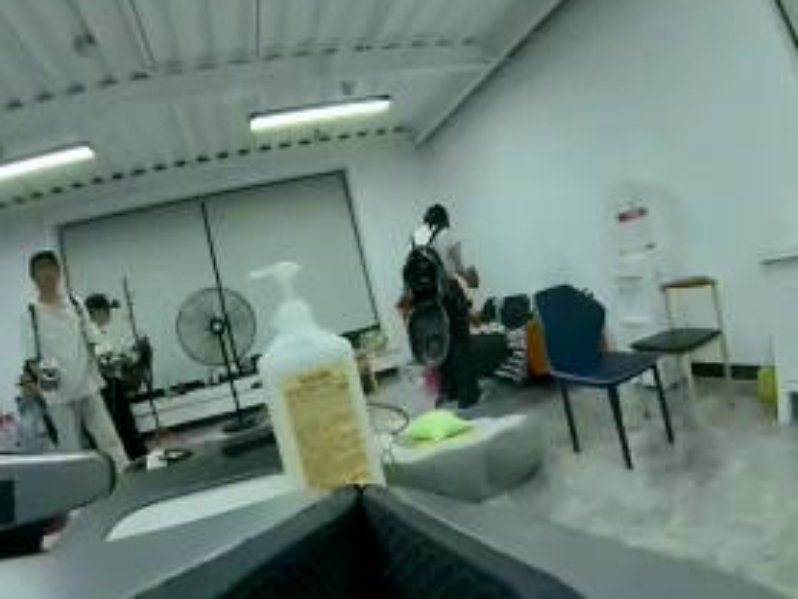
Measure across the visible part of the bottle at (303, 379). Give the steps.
Physical size: about 9.7 cm
Edges: (264, 389), (356, 367)
Apparent size = sqrt((356 - 264)^2 + (389 - 367)^2) = 95 px
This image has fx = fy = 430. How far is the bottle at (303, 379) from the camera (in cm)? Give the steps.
Distance from the camera = focal length * physical size / apparent size = 430 * 9.7 / 95 = 43.9 cm
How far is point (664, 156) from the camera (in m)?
2.363
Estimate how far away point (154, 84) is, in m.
2.833
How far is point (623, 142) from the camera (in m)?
2.631
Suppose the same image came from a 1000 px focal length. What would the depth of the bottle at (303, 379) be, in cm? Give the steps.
Distance from the camera = focal length * physical size / apparent size = 1000 * 9.7 / 95 = 102.1 cm
